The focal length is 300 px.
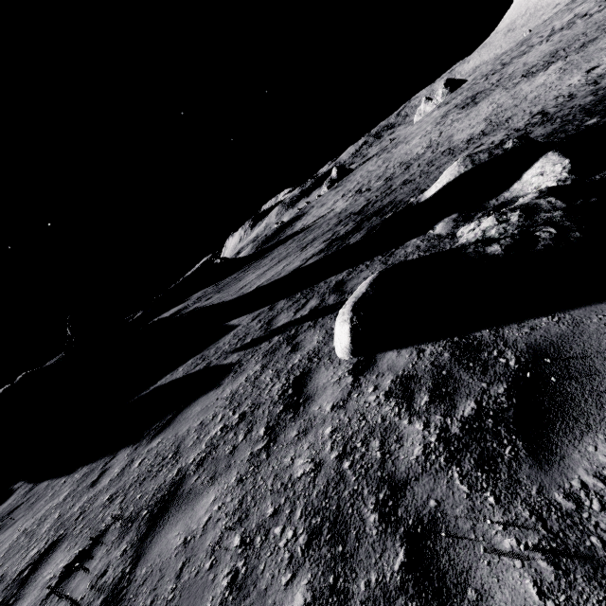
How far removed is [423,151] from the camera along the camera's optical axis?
35.8 m

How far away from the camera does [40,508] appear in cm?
557

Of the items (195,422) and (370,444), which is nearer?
(370,444)

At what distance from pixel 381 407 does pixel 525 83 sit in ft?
128

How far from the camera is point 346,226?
19.3m

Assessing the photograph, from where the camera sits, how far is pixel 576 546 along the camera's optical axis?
1.49 m

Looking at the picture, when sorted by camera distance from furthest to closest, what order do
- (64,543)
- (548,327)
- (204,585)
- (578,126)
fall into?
(578,126), (64,543), (548,327), (204,585)

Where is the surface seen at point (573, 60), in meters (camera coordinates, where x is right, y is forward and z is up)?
(21.12, 23.67, 18.97)

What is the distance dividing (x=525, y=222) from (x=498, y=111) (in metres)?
30.2

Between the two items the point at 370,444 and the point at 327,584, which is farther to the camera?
the point at 370,444

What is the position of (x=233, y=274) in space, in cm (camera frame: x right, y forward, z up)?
(-884, 3850, 367)

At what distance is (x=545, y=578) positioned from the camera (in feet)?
4.77

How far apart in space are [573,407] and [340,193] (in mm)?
66387

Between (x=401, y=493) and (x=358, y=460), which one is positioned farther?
(x=358, y=460)

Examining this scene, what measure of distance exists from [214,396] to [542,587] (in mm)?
5184

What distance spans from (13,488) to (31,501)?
2.34 meters

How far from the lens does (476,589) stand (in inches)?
60.9

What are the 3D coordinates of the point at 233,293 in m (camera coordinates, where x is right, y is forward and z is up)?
(-4.50, 19.59, 0.64)

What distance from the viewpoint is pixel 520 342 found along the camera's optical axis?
9.36ft

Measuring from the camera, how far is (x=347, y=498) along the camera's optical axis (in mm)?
2385

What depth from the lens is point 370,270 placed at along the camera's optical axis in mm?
7613

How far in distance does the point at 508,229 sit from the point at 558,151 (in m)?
3.76

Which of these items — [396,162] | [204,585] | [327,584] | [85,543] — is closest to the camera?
[327,584]
